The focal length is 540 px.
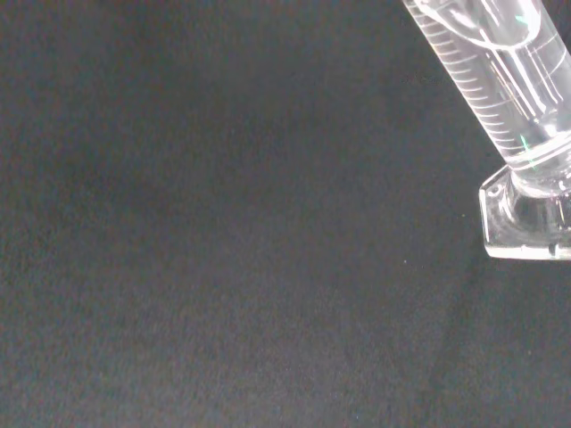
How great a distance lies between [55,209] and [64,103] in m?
0.049

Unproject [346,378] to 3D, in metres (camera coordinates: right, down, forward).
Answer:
(0.028, 0.079, 0.265)

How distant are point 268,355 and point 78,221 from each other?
4.30 inches

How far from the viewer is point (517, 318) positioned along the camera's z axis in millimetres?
274

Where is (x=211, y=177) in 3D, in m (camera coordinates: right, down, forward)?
(-0.037, -0.018, 0.262)

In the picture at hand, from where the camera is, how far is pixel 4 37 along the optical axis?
0.255 metres

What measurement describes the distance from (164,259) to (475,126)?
6.54 inches

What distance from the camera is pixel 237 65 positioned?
264 millimetres

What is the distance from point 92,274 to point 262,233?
8.1 centimetres

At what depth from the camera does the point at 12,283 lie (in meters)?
0.252

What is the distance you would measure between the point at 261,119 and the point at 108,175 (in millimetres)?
77

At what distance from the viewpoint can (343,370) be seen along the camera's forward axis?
26.5 cm

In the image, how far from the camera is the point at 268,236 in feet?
0.864

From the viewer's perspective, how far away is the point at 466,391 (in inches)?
10.64

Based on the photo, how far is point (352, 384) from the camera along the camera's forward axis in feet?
0.870

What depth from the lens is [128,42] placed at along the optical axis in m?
0.260

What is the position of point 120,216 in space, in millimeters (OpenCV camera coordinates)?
(-79, 1, 257)
